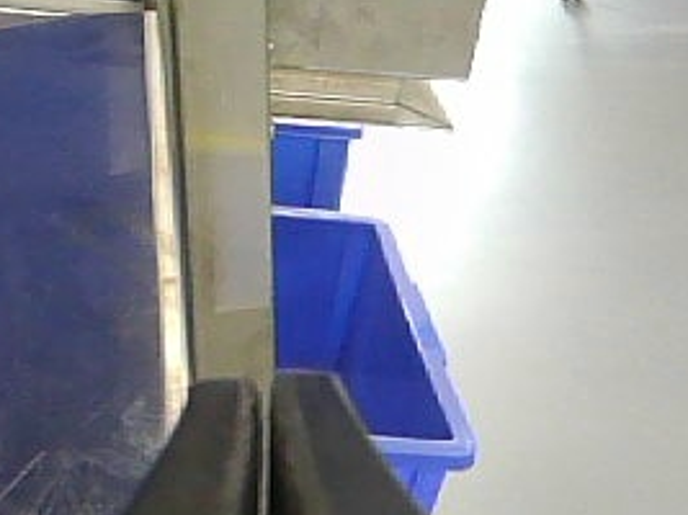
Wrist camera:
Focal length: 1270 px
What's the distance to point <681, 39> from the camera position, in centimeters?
Approximately 262.0 cm.

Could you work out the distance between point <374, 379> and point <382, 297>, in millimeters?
Approximately 76 mm.

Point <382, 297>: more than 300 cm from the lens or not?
No.

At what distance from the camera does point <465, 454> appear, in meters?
Approximately 1.001 m.

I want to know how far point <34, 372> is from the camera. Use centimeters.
Approximately 37.6 cm.

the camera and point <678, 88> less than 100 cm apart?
No.

